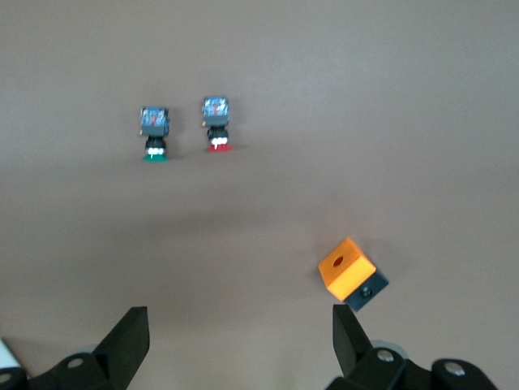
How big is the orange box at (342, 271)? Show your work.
Actual size ≈ 7.5 cm
Edge pixels: (326, 286), (362, 253)
Apparent size = √((362 - 326)² + (286 - 253)²) = 49 px
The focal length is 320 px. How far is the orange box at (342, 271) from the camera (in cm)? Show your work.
Depth = focal length · actual size / apparent size = 320 · 7.5 / 49 = 49.0 cm
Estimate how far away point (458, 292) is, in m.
0.559
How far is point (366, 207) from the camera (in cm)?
51.7
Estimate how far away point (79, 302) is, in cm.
55.7
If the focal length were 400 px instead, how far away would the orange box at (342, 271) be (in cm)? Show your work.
Depth = focal length · actual size / apparent size = 400 · 7.5 / 49 = 61.2 cm
